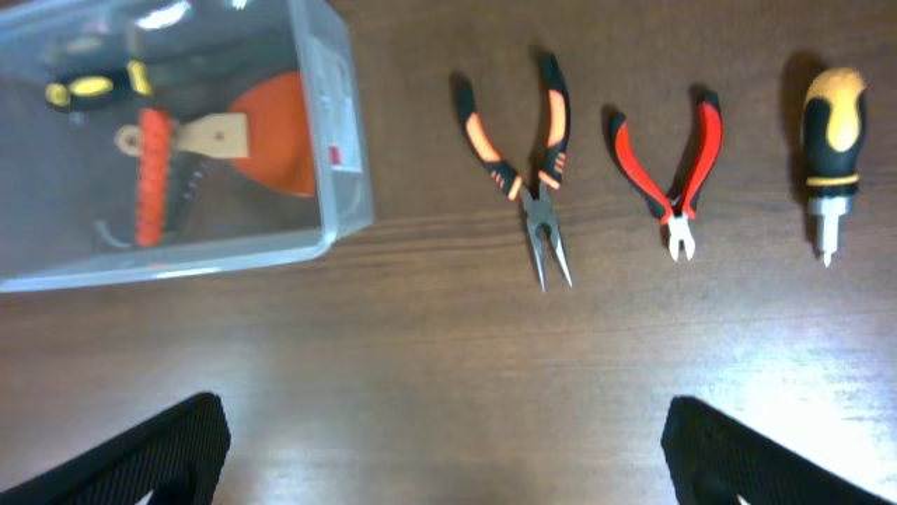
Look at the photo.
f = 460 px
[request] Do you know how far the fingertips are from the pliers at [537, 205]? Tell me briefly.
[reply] Around 251 millimeters to the pliers at [537, 205].
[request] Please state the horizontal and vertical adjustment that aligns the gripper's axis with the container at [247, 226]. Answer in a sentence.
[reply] Aligning the claw with the container at [247, 226] in gripper coordinates takes 174 millimeters left and 73 millimeters down.
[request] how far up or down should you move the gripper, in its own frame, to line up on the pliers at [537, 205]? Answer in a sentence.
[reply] The up/down offset of the pliers at [537, 205] from the tool axis, in the tool frame, is 35 millimeters down.
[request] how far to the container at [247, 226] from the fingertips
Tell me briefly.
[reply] approx 351 millimeters
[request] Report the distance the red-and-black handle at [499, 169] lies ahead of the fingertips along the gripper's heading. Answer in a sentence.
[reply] The red-and-black handle at [499, 169] is 249 millimeters ahead.
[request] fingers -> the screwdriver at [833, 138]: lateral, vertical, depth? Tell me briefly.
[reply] About 229 millimeters right, 21 millimeters up and 201 millimeters forward.
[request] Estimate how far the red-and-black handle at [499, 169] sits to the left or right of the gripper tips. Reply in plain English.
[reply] 38 millimeters right to line up with the red-and-black handle at [499, 169].
